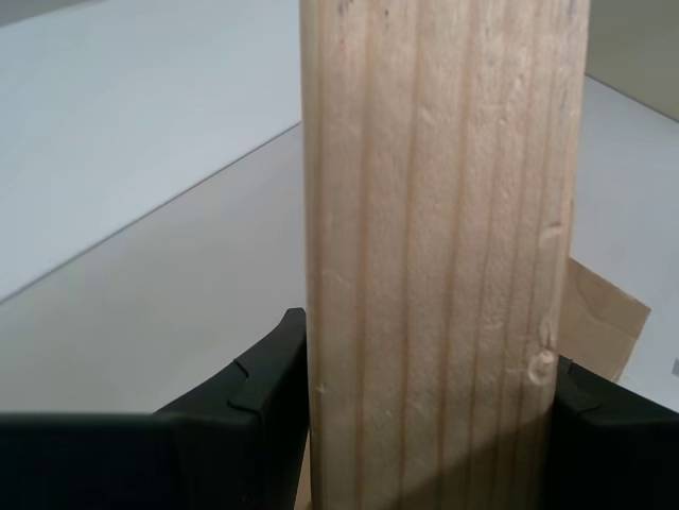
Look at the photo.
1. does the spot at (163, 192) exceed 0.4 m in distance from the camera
Yes
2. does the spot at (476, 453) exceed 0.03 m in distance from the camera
Yes
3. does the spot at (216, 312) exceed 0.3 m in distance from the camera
Yes
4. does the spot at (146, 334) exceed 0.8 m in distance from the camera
No
